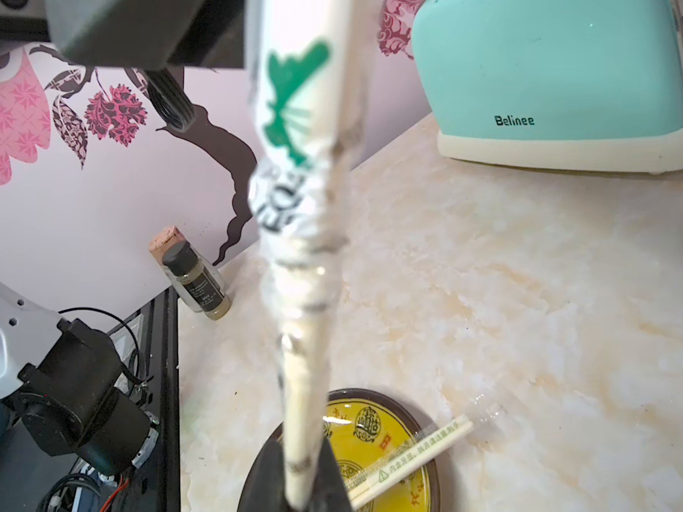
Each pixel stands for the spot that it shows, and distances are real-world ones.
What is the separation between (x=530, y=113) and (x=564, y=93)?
0.039 m

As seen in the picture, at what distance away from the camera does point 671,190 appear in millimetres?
357

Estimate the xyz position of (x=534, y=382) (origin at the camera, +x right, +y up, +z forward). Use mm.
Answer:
(128, -79, 298)

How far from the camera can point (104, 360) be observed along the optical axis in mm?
368

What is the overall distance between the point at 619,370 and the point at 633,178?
188mm

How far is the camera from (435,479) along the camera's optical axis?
265 millimetres

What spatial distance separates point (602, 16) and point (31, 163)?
0.694 meters

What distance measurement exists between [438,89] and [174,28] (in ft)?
1.522

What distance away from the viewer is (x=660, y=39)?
302mm

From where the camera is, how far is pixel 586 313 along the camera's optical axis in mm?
315

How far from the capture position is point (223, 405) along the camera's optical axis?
424mm

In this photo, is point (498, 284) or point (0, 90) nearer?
point (498, 284)

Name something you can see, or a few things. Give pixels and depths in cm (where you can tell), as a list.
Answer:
- small bottle (197, 285): 51.7 cm
- clear packaging (291, 134)

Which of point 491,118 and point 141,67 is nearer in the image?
point 141,67

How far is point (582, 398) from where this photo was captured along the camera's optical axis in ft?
0.908

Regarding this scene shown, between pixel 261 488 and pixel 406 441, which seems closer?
pixel 261 488

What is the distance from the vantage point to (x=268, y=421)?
38.0 cm

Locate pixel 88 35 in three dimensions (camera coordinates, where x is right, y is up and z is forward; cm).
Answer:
(-4.2, 3.4, 6.1)
